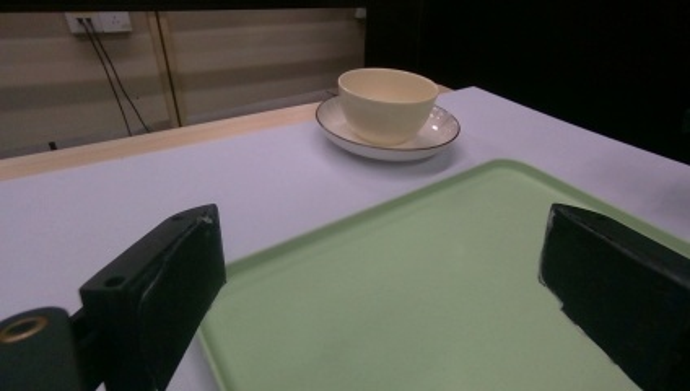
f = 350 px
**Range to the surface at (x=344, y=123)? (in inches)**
18.7 inches

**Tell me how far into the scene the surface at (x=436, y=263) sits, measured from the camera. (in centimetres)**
28.1 centimetres

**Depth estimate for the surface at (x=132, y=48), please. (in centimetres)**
125.2 centimetres

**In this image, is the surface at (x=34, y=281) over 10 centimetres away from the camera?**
yep

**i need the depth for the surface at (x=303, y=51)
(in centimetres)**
163.2 centimetres

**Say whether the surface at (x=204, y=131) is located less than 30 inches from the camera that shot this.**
yep

